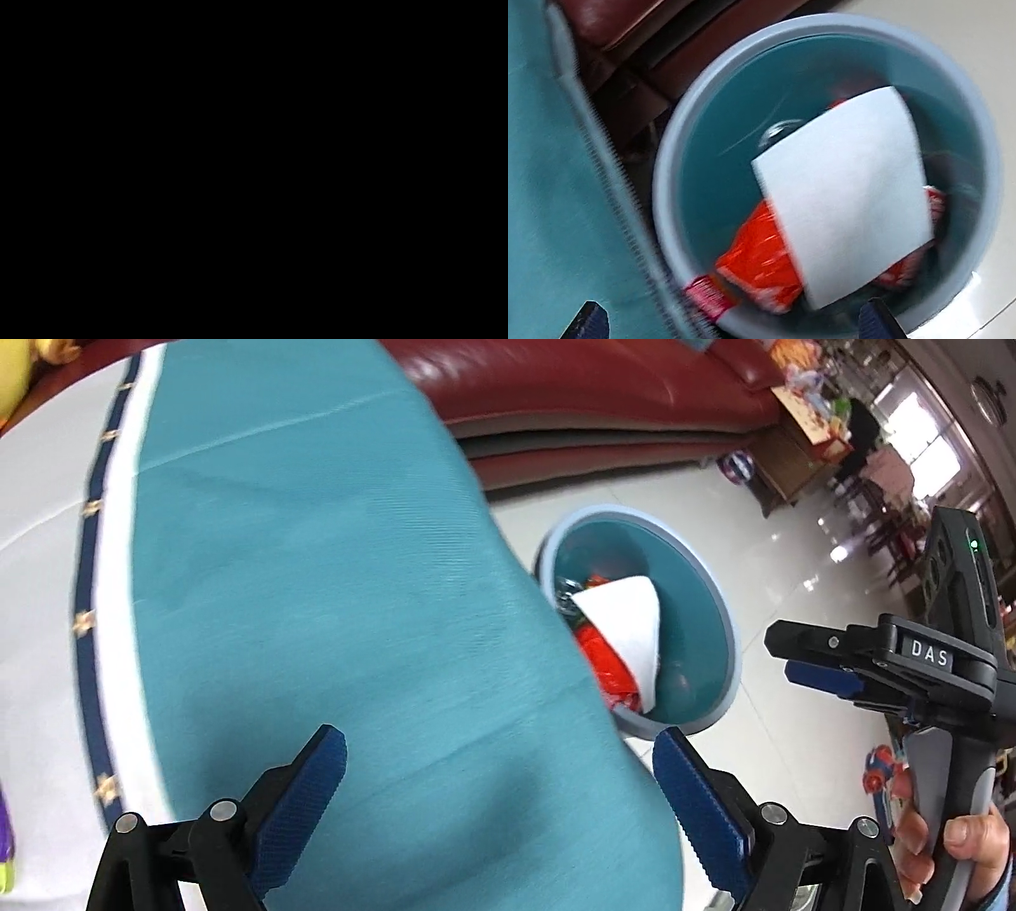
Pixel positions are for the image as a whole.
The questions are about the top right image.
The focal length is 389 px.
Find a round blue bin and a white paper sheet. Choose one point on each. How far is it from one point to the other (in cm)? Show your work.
Round blue bin: at (671, 203), depth ≈ 27.5 cm
White paper sheet: at (840, 203), depth ≈ 27.6 cm
Gap in the image plane ≈ 12.1 cm
Depth gap = 27.6 - 27.5 = 0.1 cm
Distance = √(gap in the image plane² + depth gap²) = √(12.1² + 0.1²) = 12.1 cm
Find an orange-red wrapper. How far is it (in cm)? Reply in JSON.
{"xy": [758, 259], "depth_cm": 27.5}
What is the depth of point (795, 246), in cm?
26.7
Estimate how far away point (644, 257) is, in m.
0.246
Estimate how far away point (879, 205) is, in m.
0.283
